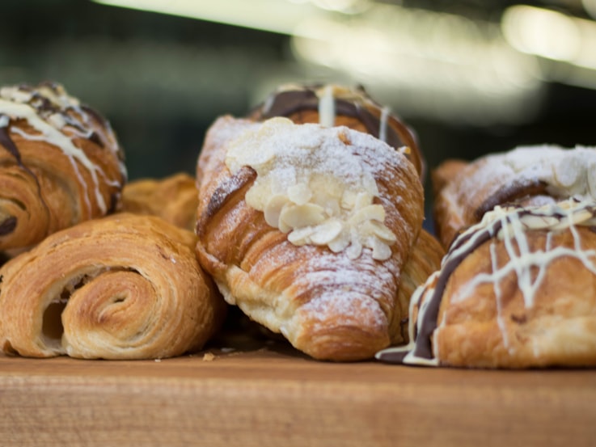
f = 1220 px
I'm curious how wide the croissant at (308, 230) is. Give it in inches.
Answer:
3.7 inches.
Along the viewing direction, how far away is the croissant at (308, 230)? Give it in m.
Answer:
0.499 metres.
